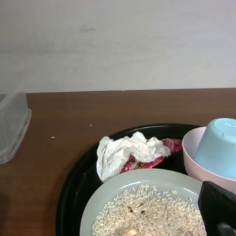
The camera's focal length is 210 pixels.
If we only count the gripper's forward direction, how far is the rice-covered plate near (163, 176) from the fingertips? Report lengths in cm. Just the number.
16.8
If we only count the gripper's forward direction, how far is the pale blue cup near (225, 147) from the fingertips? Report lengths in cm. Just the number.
15.8
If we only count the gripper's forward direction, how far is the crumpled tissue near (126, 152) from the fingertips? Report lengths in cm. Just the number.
21.3
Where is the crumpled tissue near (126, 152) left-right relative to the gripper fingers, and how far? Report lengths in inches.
1.8 to the right
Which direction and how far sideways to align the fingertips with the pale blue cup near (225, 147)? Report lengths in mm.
165 to the right
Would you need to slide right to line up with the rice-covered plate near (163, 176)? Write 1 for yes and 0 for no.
1
